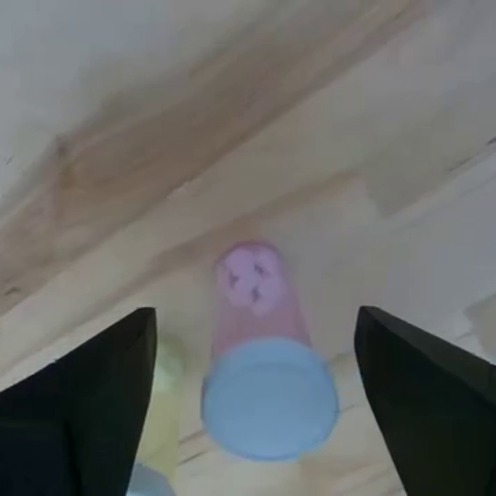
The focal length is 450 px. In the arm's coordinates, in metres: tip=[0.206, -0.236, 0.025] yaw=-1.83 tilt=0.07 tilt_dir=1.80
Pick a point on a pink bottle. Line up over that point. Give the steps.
Pink bottle: at (270, 405)
Where the gripper would land: (256, 325)
Offset right in the image ≈ 0.002 m
Offset up in the image ≈ 0.001 m
Image right, in the arm's axes = (cos(yaw), sin(yaw)) = (cos(-1.83), sin(-1.83)) = (-0.256, -0.967)
Image up, in the arm's axes = (-sin(yaw), cos(yaw)) = (0.967, -0.256)
Move = offset right · image right + offset up · image up = 0.002 · (-0.256, -0.967) + 0.001 · (0.967, -0.256) = (0.000, -0.002) m
New position = tip + move = (0.206, -0.236) + (0.000, -0.002) = (0.206, -0.238) m
Distance to move = √(0.000² + (-0.002)²) = 0.002 m
Already lined up (within 0.02 m)? 0.002 < 0.02, so yes
